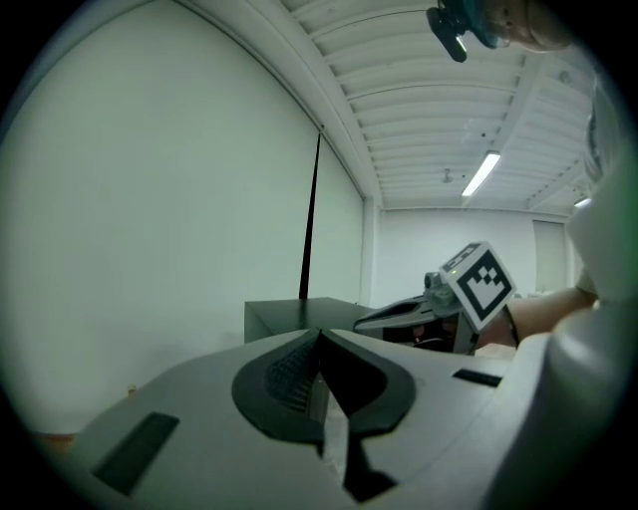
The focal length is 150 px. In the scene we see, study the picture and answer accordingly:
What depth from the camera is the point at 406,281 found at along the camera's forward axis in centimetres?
329.8

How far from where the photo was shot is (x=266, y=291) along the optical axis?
87.3 cm

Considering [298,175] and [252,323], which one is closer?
[252,323]

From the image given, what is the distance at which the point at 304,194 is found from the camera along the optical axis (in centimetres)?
117.1

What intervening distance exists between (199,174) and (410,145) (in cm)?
251.8

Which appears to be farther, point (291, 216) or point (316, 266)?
point (316, 266)

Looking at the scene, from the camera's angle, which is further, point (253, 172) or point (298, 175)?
point (298, 175)

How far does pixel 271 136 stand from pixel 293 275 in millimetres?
976

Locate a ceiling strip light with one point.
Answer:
[481, 172]

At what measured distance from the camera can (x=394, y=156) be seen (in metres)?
2.001

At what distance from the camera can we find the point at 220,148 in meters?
0.553

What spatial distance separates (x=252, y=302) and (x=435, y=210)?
14.050 ft

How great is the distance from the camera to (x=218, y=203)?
1.936 ft

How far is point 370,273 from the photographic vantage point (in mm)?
2702

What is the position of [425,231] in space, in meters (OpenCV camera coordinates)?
(2.605, -0.576, 3.199)

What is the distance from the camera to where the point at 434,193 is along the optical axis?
2.793 meters

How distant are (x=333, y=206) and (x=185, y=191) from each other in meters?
1.394

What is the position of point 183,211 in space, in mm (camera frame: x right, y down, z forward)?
(-523, -170, 461)
